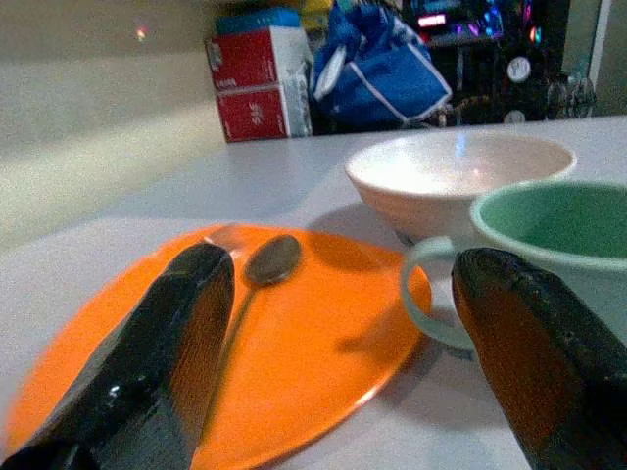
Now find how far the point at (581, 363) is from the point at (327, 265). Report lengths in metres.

0.223

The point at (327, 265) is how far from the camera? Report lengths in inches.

11.0

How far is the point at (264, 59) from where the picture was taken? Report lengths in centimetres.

77.9

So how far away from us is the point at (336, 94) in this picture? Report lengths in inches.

31.4

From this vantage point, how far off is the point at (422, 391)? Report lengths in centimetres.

18.0

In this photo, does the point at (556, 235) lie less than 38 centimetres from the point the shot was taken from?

yep

